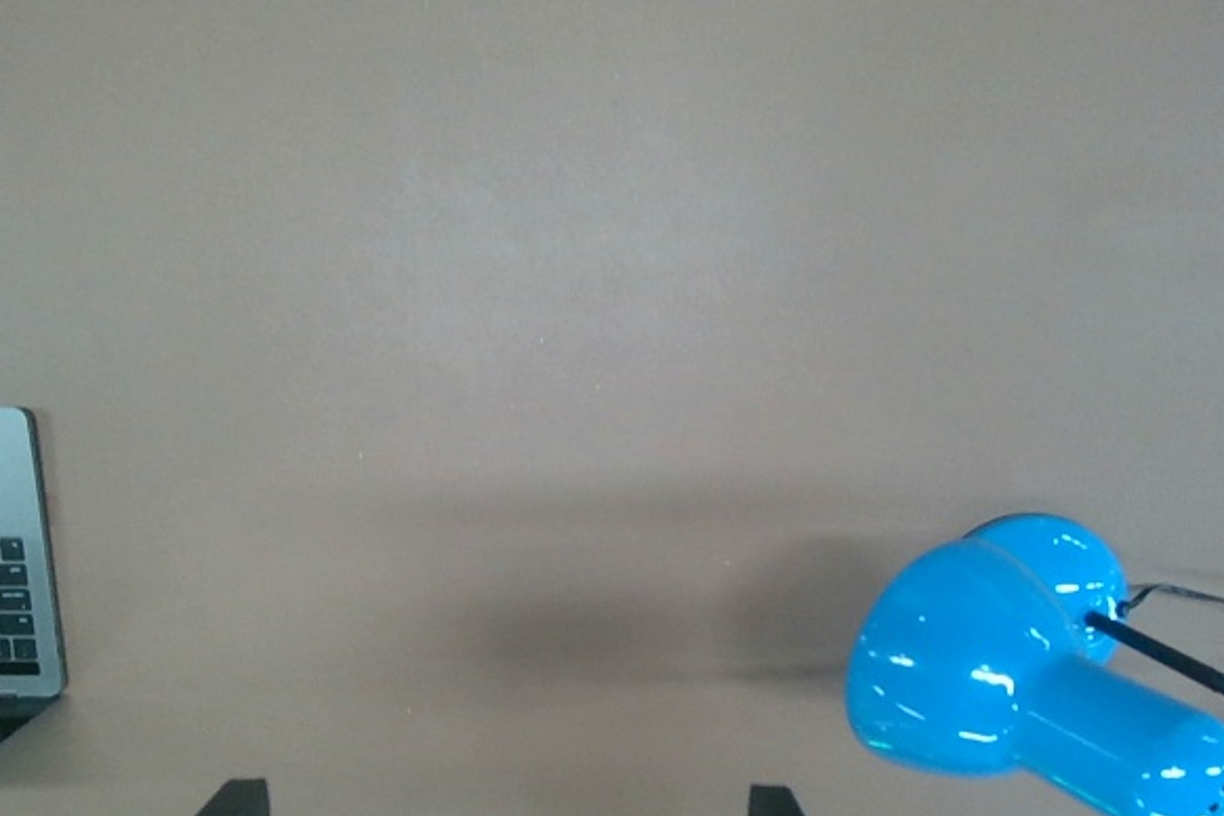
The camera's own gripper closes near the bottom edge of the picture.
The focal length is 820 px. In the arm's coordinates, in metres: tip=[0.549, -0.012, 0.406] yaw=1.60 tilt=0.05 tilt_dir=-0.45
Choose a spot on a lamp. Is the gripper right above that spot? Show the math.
Lamp: at (978, 674)
Going straight down, the gripper lands at: (564, 497)
Error right in the picture ≈ 0.181 m
Error up in the picture ≈ -0.043 m
Picture right, in the arm's axes = (cos(yaw), sin(yaw)) = (cos(1.60), sin(1.60)) = (-0.029, 1.000)
Picture up, in the arm's axes = (-sin(yaw), cos(yaw)) = (-1.000, -0.029)
Move = error right × picture right + error up × picture up = 0.181 × (-0.029, 1.000) + (-0.043) × (-1.000, -0.029) = (0.038, 0.182) m
Target = tip + move = (0.549, -0.012) + (0.038, 0.182) = (0.587, 0.170) m
Distance to move = √(0.038² + 0.182²) = 0.186 m
Lined up (within 0.02 m)? 0.186 ≥ 0.02, so no
